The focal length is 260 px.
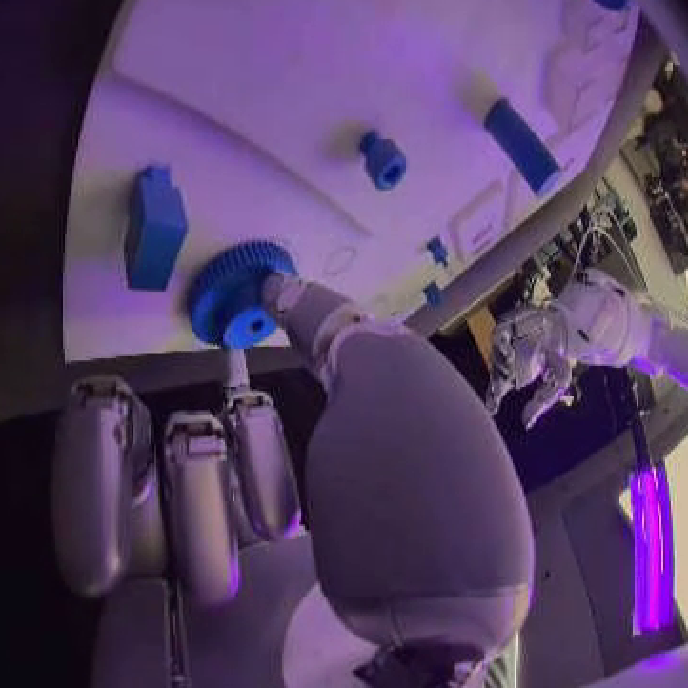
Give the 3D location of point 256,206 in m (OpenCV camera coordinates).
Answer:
(-0.035, -0.047, 0.099)

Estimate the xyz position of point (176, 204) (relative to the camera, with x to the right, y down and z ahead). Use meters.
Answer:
(-0.047, -0.034, 0.062)

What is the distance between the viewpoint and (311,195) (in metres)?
0.110

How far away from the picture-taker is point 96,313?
0.083 meters

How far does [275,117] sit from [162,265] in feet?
0.164

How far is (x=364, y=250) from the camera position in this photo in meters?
0.174

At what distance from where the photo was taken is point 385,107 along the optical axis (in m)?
0.085

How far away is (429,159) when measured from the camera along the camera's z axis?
12.0 cm

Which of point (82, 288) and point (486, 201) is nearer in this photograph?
point (82, 288)

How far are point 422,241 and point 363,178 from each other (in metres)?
0.115

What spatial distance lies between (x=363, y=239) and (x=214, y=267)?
93mm

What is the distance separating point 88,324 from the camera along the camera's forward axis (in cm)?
8.4

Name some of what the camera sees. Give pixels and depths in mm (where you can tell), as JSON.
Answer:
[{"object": "blue block", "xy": [153, 225], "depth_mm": 54}, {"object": "small peg", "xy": [382, 159], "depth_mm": 81}, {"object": "gear", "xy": [239, 290], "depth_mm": 121}, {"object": "blue bar", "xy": [521, 143]}]

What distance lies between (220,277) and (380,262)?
5.08 inches

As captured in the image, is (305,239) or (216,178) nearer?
(216,178)

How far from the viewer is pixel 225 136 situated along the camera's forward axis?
6.8 cm

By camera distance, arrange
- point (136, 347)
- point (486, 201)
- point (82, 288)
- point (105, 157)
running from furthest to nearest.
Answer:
1. point (486, 201)
2. point (136, 347)
3. point (82, 288)
4. point (105, 157)

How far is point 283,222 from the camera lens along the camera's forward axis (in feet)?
0.375
